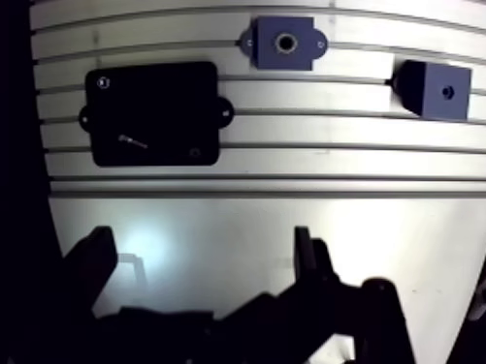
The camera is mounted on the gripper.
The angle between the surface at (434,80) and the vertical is 88°.
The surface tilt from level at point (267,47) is 2°.
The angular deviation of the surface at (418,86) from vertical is 9°.
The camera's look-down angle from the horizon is 71°.
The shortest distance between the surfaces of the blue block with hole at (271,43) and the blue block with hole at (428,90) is 4.2 inches.
